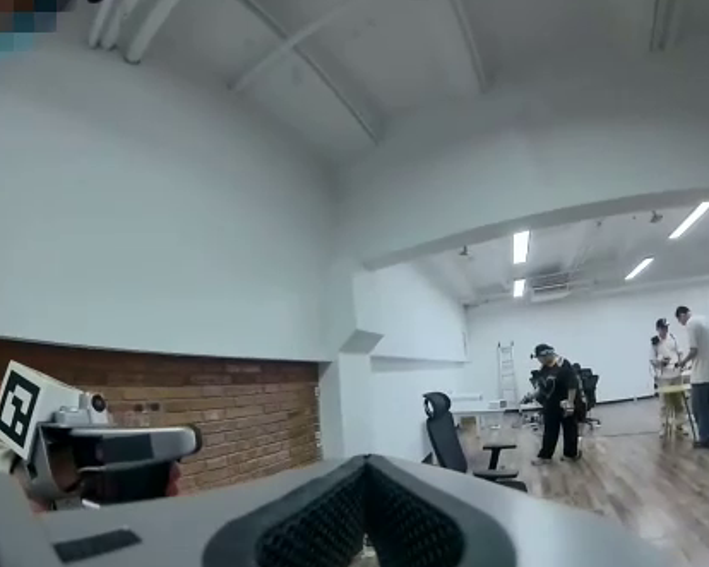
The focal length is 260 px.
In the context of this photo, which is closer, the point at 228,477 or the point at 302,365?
the point at 228,477

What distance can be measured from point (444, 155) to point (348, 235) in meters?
0.97

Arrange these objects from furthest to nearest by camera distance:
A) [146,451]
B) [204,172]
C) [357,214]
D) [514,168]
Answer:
[357,214], [514,168], [204,172], [146,451]

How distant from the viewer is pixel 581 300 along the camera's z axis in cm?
534.2

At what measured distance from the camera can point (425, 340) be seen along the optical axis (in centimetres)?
372.4

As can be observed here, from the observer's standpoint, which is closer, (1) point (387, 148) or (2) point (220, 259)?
(2) point (220, 259)

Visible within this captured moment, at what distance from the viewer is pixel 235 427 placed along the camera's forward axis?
3.834 ft

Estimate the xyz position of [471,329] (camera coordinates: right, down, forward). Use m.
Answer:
(3.336, 1.242, 6.848)

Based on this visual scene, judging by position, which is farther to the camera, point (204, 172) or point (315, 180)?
point (315, 180)

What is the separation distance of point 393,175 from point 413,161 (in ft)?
0.63

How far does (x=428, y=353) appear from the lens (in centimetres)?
372.4

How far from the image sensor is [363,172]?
2229 millimetres

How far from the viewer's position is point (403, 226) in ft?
6.17

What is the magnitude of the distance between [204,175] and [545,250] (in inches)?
226.70

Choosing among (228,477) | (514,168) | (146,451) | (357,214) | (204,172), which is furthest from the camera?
(357,214)

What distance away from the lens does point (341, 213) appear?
225.4cm

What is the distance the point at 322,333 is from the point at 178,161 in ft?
4.38

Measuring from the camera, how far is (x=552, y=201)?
4.435 ft

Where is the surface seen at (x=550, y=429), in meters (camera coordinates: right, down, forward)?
(2.722, 1.902, 2.648)

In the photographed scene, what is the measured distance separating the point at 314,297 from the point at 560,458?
12.736 ft

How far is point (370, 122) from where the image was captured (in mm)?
2064

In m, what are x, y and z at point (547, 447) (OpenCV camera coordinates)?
(2.691, 2.172, 2.582)

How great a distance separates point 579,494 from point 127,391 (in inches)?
140.74
